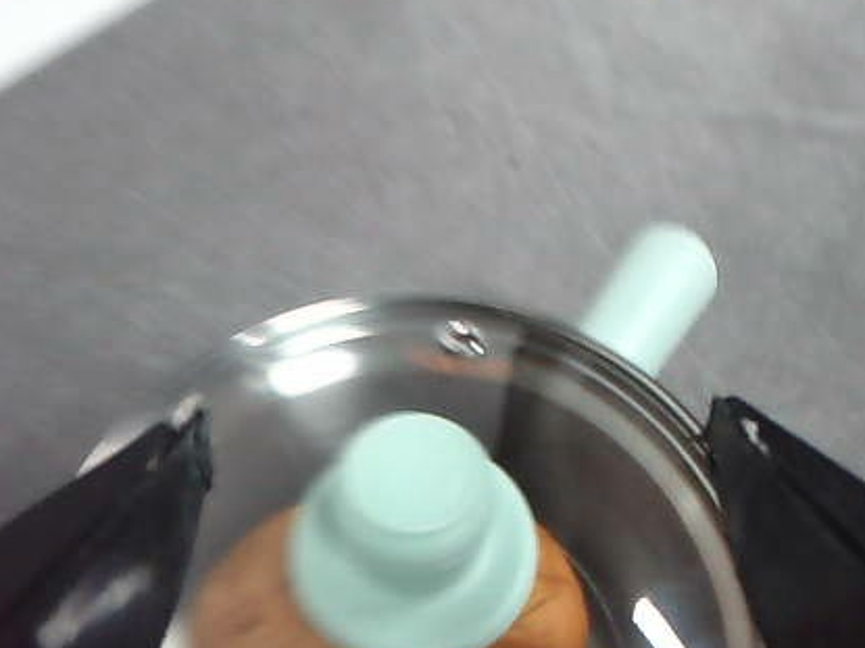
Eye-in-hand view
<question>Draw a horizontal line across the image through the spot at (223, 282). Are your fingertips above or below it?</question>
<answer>Below</answer>
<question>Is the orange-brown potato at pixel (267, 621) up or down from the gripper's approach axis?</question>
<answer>Down</answer>
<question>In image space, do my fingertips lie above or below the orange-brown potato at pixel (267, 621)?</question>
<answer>Above</answer>
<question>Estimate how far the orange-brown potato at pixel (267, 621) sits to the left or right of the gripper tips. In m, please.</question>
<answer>Left: 0.044 m</answer>
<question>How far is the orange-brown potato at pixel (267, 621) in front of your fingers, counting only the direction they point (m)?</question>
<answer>0.059 m</answer>
